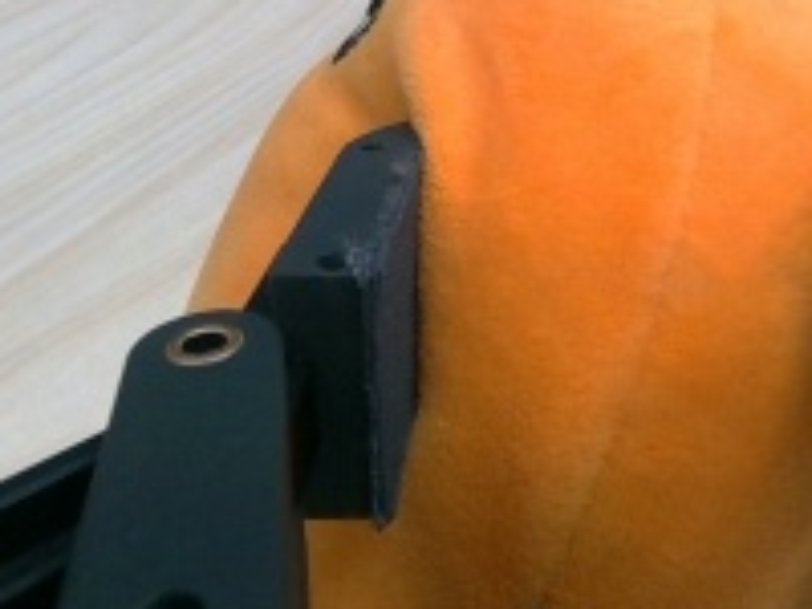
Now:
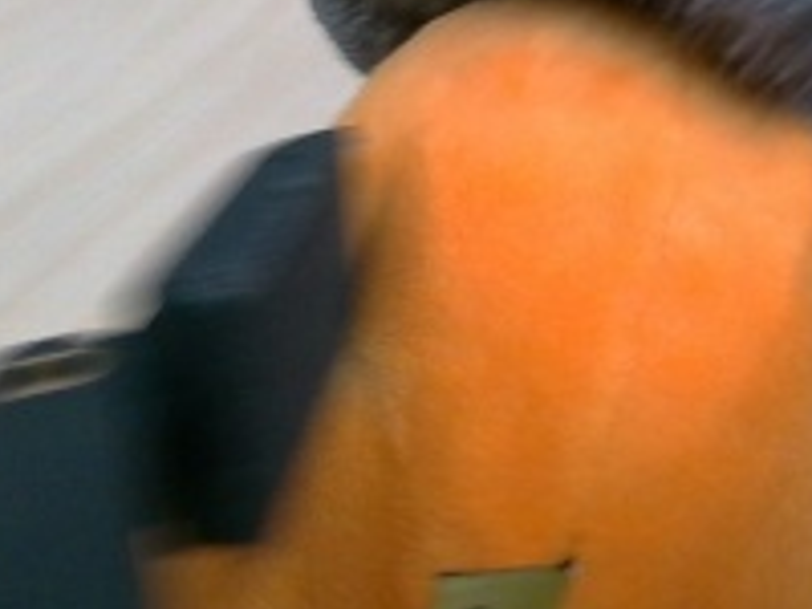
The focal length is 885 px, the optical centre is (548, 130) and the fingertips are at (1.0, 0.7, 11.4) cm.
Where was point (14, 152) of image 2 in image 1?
[82, 100]
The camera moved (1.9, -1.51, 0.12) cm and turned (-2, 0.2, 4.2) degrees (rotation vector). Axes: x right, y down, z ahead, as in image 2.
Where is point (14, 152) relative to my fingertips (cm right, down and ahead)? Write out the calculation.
In image 1: (82, 100)
Lens distortion: small
Without the rotation = (82, 100) rotated by (2, -0.2, -4.2) degrees = (75, 103)
Shift in x = 75 - 14 = 61 px
Pixels from centre = 75 - 548 = -473 px
Depth = (focal length * move right - pixels from centre * move ahead) / shift = (885 * 1.9 - (-473) * 0.12) / 61 = (1681.5 - (-56.76)) / 61 = 1738.26 / 61 = 28.5 cm
Right of the camera ≈ -17.4 cm
Down from the camera ≈ 0.7 cm
From the fingertips = (right, down, depth) - fingertips = (-17.4, 0.7, 28.5) - (1.0, 0.7, 11.4) = (-18.4, 0.0, 17.1) cm
Between the fingers? no
